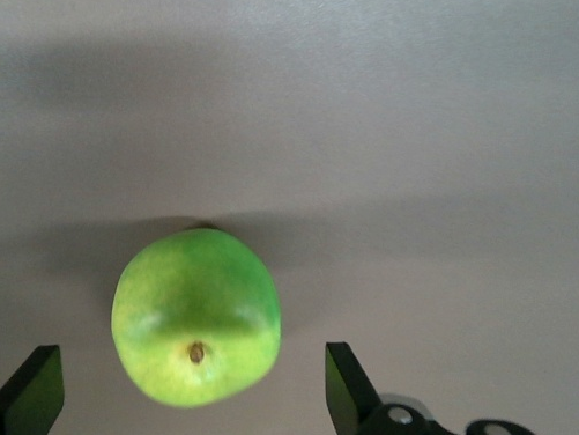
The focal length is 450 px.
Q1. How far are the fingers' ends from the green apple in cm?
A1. about 2.5 cm

